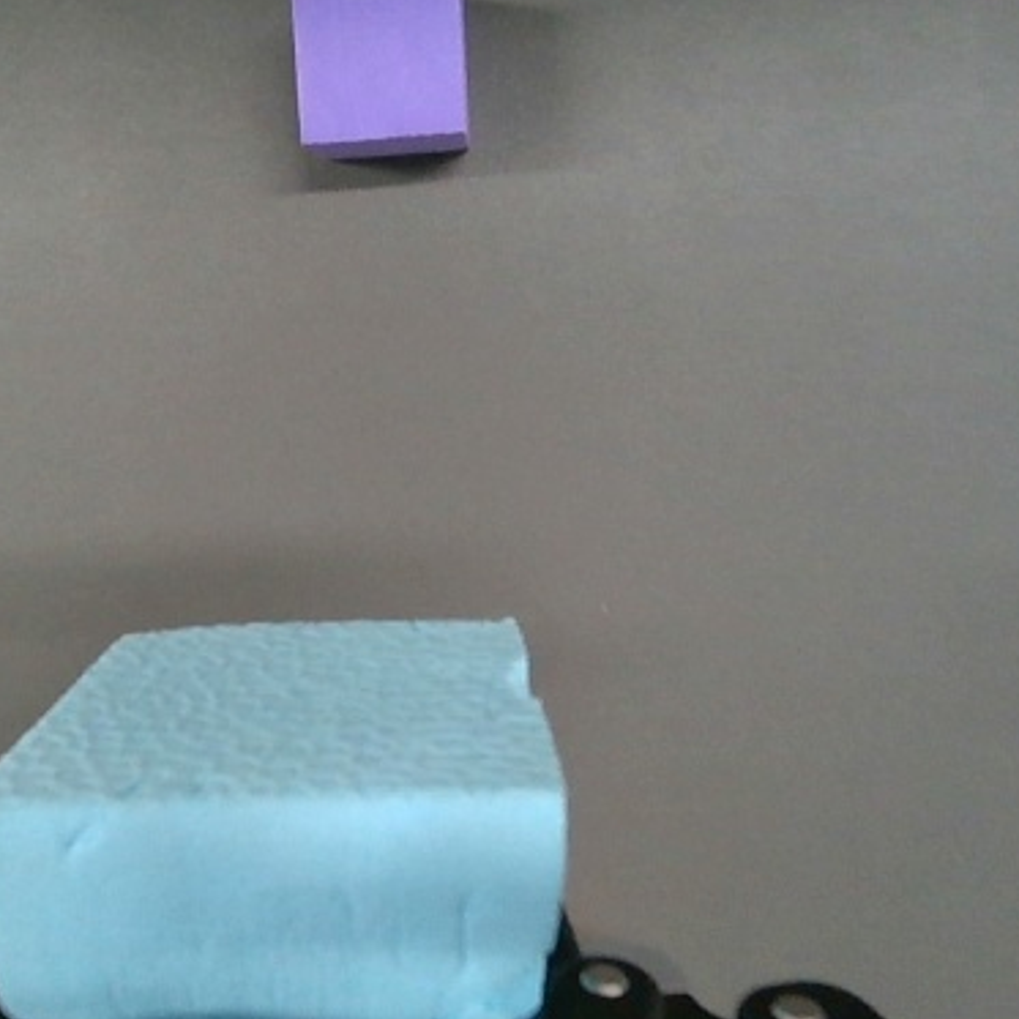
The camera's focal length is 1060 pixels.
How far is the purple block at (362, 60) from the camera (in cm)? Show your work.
Real size ~ 6.0 cm
Opposite edges: (295, 66), (461, 53)
Size in pixels = sqrt((461 - 295)**2 + (66 - 53)**2) = 167 px
Distance from the camera = focal length * real size / size in pixels = 1060 * 6.0 / 167 = 38.1 cm
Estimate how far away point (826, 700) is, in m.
0.474
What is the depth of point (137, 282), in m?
0.467
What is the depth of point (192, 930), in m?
0.105
